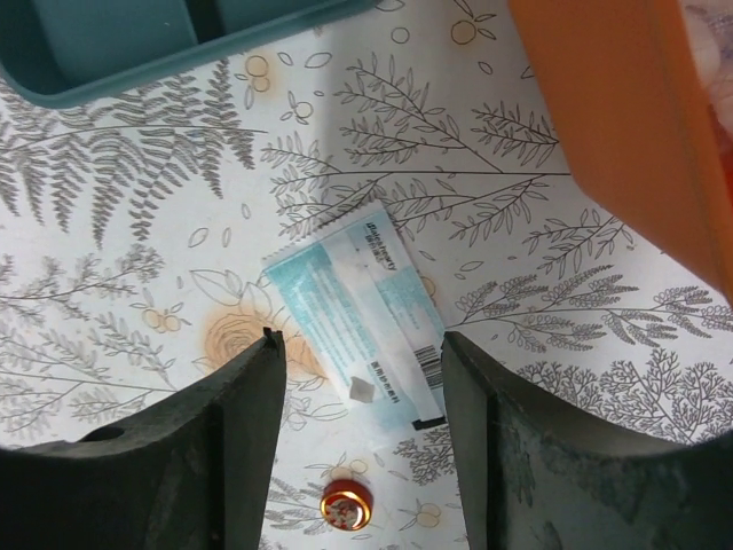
How far is the small bandage packet from the fingertips along the camera's axes (x right, y down, z forward)? Express x, y, z in mm as the signed offset from the fingertips to it.
[-9, -21, 59]
